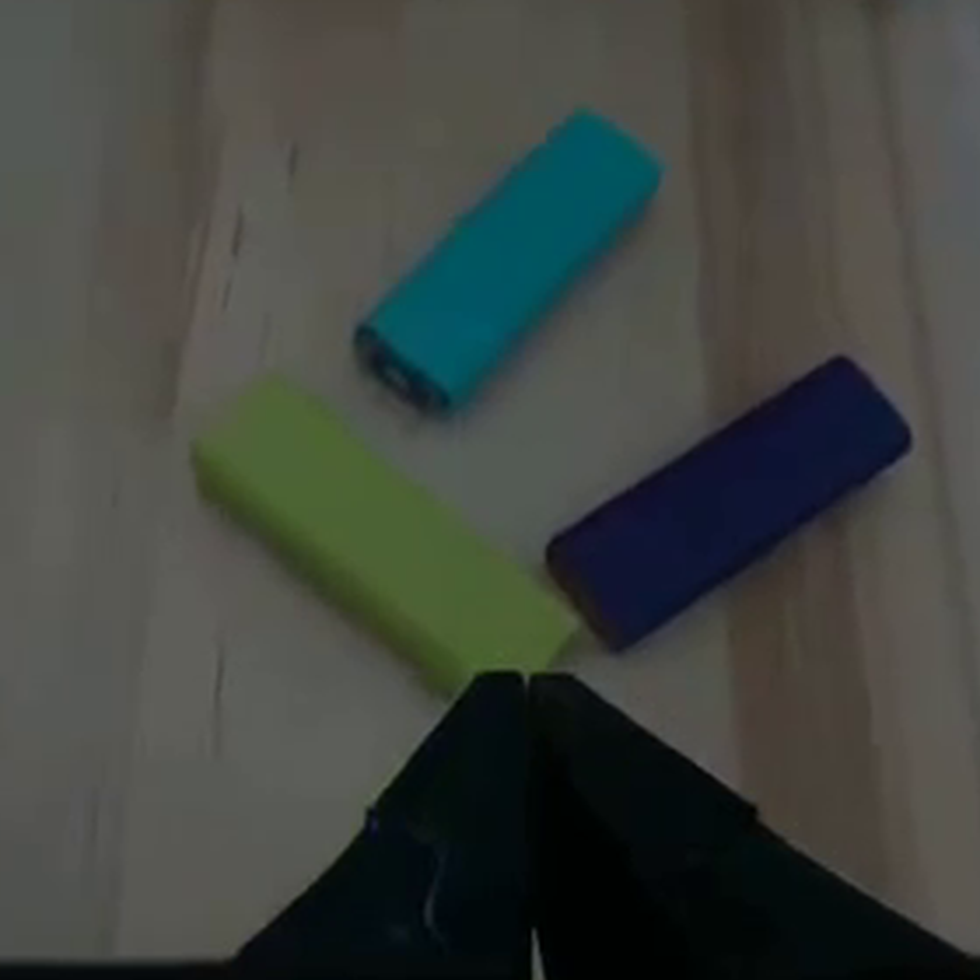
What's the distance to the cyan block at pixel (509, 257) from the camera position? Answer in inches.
~9.1 inches.
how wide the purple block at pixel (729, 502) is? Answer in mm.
~25 millimeters.
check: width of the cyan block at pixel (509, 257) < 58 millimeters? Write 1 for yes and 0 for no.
1
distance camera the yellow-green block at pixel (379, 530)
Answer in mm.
~205 millimeters.
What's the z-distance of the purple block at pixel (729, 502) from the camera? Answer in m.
~0.216 meters.
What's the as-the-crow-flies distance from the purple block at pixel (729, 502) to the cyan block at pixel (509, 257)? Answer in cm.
~6.6 centimeters.
